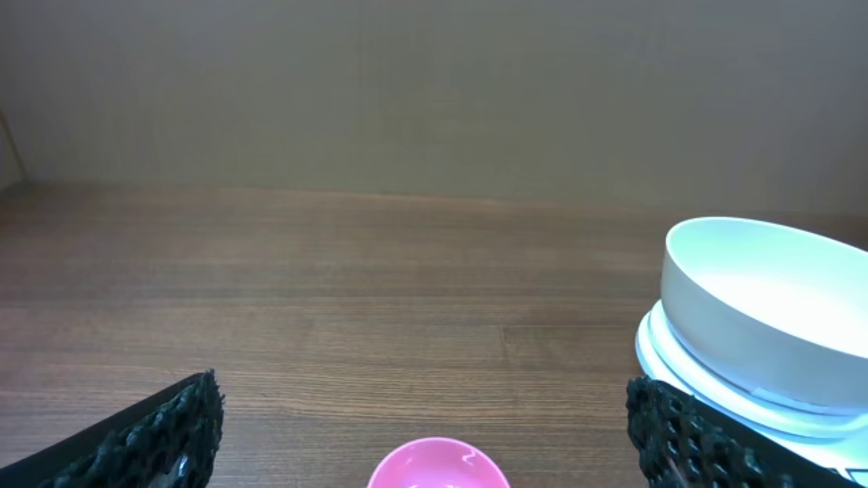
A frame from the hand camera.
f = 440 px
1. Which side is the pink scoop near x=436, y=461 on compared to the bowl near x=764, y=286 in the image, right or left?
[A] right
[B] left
B
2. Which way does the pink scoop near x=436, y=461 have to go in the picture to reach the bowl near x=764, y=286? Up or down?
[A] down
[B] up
B
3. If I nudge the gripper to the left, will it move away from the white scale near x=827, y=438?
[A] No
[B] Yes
B
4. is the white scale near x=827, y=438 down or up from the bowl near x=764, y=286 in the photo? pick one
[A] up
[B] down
B
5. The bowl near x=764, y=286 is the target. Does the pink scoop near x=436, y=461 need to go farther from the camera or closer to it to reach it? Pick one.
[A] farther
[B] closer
A
